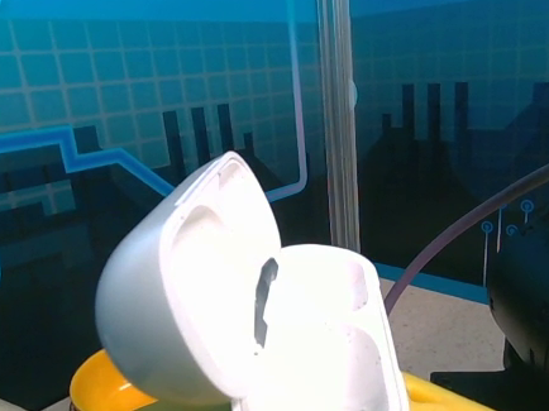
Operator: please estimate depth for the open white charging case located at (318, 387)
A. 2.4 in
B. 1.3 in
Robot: A. 2.4 in
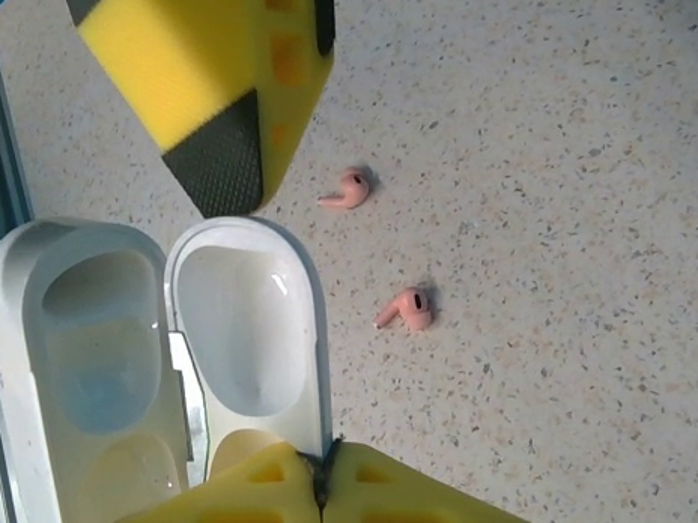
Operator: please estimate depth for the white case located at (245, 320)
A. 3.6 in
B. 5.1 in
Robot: A. 3.6 in
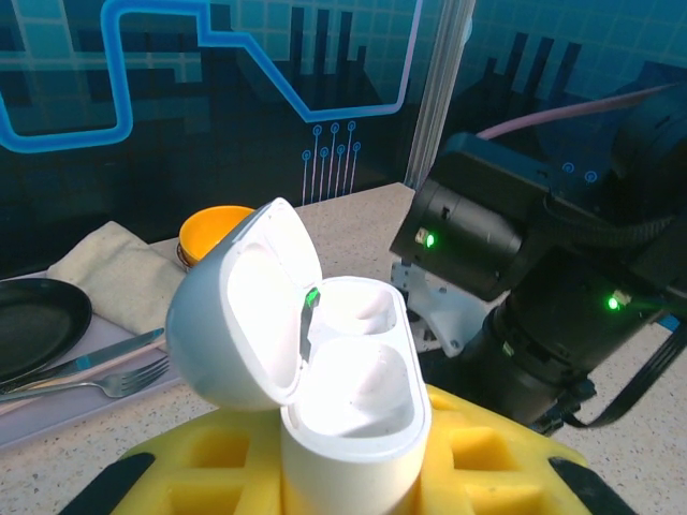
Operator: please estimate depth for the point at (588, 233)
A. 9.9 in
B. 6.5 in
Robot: B. 6.5 in
